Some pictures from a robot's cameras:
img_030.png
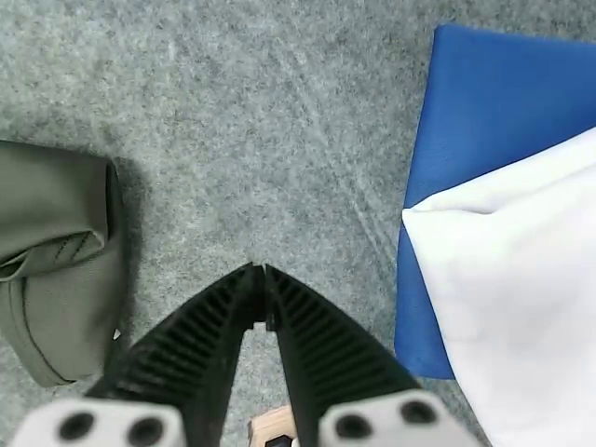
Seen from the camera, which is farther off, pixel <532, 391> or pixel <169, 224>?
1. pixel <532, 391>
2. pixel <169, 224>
2
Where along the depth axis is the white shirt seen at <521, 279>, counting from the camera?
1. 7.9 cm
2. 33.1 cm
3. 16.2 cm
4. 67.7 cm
3
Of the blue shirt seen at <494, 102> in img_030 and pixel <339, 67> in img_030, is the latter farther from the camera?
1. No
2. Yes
2
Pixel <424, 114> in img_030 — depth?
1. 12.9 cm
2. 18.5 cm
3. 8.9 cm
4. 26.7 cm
2
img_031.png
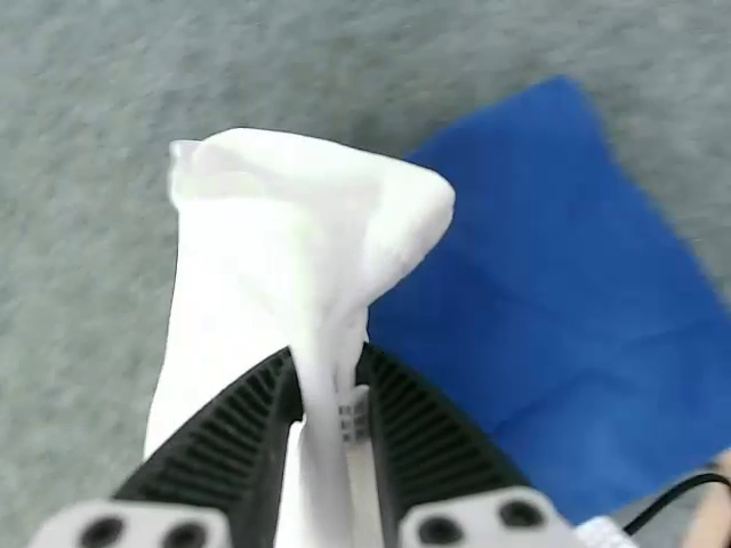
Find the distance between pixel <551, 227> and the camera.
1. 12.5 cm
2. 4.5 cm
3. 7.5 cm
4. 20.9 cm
4
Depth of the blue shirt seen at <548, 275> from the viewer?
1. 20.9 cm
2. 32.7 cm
1
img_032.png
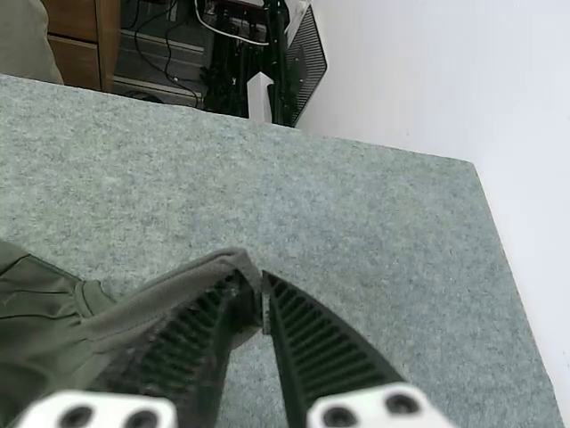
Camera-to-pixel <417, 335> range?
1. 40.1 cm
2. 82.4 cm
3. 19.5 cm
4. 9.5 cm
1
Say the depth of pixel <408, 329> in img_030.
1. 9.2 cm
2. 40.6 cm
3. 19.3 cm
3
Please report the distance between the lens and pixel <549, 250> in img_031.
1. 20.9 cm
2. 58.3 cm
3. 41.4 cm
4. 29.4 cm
1
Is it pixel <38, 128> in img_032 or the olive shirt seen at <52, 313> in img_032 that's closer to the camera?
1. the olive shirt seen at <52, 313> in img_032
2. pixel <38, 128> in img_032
1
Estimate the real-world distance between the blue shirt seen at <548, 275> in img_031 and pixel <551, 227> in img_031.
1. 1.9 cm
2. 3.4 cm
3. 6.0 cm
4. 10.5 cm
1
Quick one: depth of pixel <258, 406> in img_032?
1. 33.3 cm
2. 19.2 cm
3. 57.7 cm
1
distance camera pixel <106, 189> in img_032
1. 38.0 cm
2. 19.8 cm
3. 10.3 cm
1
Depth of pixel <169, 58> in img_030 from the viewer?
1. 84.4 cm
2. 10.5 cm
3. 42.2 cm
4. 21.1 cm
4
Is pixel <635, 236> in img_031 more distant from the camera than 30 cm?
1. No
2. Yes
1
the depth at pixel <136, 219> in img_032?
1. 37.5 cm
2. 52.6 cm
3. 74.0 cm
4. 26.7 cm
1
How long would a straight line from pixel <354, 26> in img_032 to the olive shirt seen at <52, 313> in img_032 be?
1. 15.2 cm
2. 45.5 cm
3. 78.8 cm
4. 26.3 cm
3
